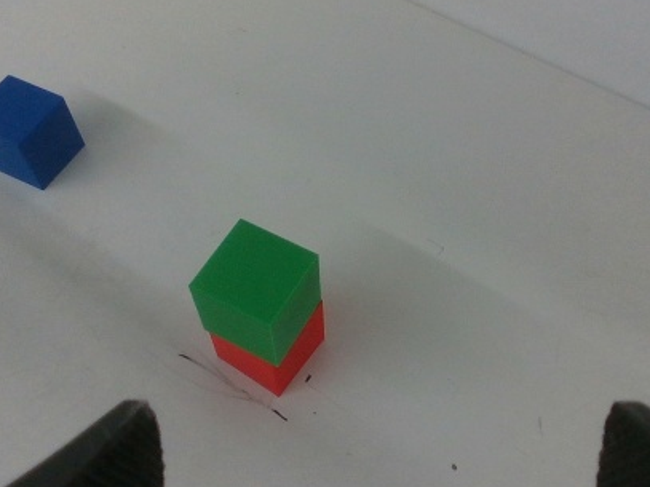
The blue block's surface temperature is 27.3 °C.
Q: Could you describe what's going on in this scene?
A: A green cube sits on top of a red one on a pale, marked surface, and a blue cube lies apart from them near the left edge. Two dark, blurry gripper tips show at the bottom corners of the view.
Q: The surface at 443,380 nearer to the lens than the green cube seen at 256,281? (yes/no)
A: No
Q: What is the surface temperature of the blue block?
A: 27.3 °C
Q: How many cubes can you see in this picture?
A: There are three cubes.
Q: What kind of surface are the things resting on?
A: They rest on a plain, whitish flat surface with a few dark marks and scuffs.
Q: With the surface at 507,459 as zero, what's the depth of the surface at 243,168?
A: The surface at 243,168 is farther by 14.1 cm.
